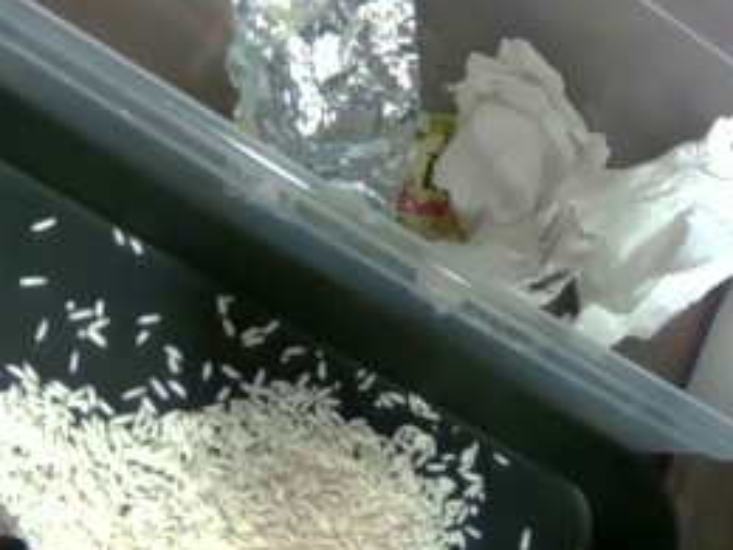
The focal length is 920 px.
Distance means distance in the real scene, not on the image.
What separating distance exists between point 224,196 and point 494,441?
123mm

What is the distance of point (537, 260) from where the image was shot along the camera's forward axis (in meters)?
0.28

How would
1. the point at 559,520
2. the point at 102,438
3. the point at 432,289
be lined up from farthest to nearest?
the point at 559,520, the point at 102,438, the point at 432,289

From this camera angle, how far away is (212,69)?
316mm

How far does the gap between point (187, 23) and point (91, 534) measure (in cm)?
16.7

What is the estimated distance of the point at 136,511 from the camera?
0.905 ft

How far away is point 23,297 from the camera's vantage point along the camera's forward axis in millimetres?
283

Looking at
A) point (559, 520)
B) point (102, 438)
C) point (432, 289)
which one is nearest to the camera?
point (432, 289)

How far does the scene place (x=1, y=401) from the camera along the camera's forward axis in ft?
0.90

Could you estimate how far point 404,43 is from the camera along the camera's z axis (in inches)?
11.43

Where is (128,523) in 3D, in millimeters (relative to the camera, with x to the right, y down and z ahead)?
(-68, 72, 274)

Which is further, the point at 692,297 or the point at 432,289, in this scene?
the point at 692,297

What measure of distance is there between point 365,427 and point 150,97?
135 millimetres

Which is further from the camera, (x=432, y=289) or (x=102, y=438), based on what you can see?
(x=102, y=438)

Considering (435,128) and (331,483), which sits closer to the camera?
(331,483)

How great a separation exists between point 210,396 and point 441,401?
7.4 cm

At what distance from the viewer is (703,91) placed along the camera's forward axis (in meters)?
0.30

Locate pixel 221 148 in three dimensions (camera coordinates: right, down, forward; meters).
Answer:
(-0.033, -0.029, 0.213)

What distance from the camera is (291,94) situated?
0.29 metres

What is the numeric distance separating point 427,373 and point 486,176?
2.67 inches

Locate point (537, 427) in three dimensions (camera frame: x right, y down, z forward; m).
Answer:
(0.057, 0.051, 0.301)

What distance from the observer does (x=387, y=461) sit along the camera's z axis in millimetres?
297

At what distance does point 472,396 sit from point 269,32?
13.3 centimetres
